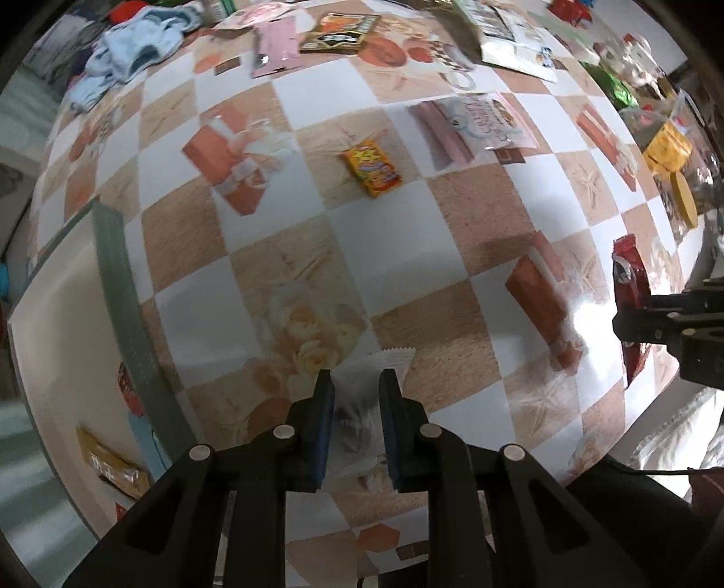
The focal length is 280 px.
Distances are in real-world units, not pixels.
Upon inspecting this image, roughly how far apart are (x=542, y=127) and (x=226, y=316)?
287 mm

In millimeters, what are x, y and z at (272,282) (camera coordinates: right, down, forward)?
(-48, -15, 156)

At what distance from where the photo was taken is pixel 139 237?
0.156m

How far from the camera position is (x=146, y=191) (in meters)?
0.158

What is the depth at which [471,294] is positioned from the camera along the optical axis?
0.156 m

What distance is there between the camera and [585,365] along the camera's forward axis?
0.154m

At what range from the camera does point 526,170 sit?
0.522 feet

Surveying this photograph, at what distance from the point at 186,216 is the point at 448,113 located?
19.1cm

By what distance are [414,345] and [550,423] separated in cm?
12.4

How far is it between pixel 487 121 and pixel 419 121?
0.157 ft

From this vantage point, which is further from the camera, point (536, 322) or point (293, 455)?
point (536, 322)

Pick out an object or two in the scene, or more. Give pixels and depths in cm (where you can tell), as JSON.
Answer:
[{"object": "small yellow snack packet", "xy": [373, 168], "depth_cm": 15.4}, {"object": "clear-and-white snack packet", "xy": [362, 407]}, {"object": "brown packet", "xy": [113, 466]}]

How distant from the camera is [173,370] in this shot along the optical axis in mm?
154

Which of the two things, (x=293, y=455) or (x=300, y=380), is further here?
(x=300, y=380)

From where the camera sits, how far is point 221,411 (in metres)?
0.153

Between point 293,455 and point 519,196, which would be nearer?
point 293,455

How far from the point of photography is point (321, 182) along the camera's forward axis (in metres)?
0.158

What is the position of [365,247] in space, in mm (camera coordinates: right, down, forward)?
(5, -35, 157)
